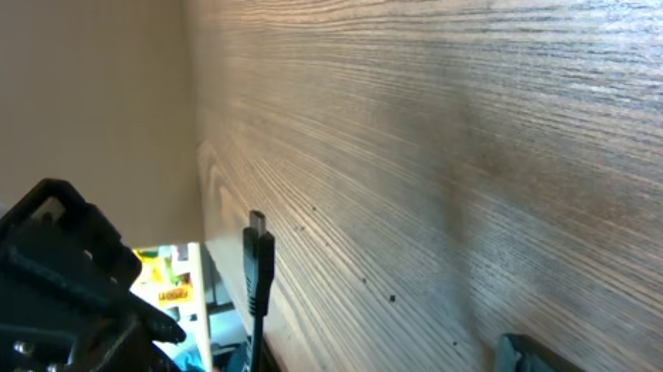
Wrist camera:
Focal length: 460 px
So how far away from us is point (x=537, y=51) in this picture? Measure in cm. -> Roughly 14.2 centimetres.
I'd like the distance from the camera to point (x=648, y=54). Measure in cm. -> Estimated at 11.3 centimetres.
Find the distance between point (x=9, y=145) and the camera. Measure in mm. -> About 721 millimetres from the camera.
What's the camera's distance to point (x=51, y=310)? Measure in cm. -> Close to 18.0 centimetres.
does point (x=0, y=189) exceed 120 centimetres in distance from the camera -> No
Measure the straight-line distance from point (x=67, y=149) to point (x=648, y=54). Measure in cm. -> Approximately 82.4 centimetres.
